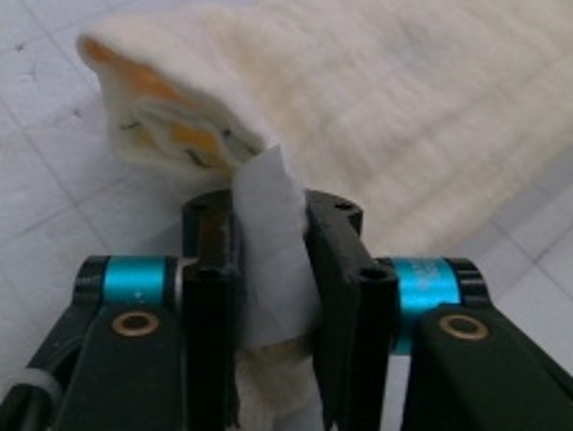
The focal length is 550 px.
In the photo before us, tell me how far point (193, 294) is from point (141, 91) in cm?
4.5

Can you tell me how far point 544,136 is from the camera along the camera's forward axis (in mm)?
154

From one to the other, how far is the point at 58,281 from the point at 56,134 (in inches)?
1.47

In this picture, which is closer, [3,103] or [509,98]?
[3,103]

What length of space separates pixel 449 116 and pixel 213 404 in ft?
0.306

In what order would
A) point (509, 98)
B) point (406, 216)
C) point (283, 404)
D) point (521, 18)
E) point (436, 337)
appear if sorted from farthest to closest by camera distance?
point (521, 18) → point (509, 98) → point (406, 216) → point (283, 404) → point (436, 337)

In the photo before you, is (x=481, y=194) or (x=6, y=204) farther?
(x=481, y=194)

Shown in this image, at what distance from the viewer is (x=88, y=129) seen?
0.125 metres

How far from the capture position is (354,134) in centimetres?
12.1

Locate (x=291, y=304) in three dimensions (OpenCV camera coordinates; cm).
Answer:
(0.1, 1.4, 8.5)

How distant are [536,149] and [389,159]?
52mm

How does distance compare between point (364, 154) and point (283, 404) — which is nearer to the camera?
point (283, 404)

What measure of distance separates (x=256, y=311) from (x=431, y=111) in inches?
2.93

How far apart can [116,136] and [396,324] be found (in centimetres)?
7.5

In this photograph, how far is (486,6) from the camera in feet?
0.559

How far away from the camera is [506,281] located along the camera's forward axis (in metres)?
0.132

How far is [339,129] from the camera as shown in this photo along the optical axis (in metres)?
0.121

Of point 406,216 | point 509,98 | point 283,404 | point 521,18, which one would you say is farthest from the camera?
point 521,18

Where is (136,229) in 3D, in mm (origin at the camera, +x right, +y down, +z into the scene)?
(-33, 3, 115)

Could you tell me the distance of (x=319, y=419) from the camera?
0.097 metres

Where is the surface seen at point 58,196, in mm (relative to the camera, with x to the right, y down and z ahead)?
(-50, -4, 114)

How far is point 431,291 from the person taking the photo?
0.263ft

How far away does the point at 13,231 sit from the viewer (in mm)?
108
